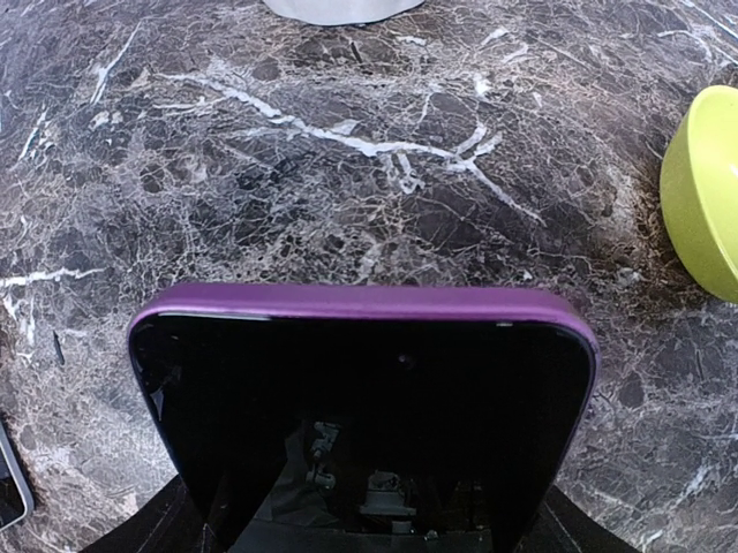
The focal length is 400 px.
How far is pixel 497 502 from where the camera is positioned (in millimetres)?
64

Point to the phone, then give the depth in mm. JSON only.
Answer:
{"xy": [363, 427], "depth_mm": 57}

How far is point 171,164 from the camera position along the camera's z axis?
0.18 metres

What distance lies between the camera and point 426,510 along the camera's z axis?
0.07 metres

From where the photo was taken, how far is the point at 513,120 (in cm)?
17.7

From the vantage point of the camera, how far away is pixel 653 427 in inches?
5.78

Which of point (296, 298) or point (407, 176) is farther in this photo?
point (407, 176)

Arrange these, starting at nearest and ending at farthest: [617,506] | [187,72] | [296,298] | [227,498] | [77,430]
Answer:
[296,298], [227,498], [617,506], [77,430], [187,72]

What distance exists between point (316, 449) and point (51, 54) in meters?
0.35

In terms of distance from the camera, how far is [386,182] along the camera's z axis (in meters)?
0.17

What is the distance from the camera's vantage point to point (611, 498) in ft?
0.47

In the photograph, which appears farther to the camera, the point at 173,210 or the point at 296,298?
the point at 173,210

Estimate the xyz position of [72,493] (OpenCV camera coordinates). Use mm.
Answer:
(-162, 122, 160)

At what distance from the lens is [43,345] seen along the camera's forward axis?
0.573 feet

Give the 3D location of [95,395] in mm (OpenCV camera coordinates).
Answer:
(-136, 61, 168)

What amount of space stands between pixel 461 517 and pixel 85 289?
8.03 inches

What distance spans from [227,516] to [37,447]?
0.632ft

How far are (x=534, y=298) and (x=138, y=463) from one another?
196 millimetres
